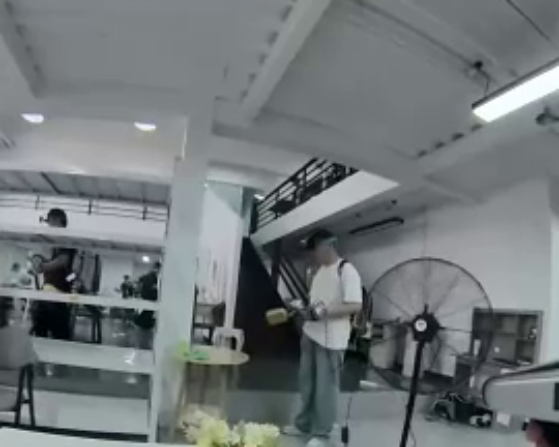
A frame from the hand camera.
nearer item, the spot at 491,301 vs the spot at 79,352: the spot at 79,352
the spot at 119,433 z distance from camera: 1.58 m
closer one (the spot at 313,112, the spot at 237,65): the spot at 237,65
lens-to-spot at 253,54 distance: 2.33 m
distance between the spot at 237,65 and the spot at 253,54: 0.18 m
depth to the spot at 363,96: 2.71 m
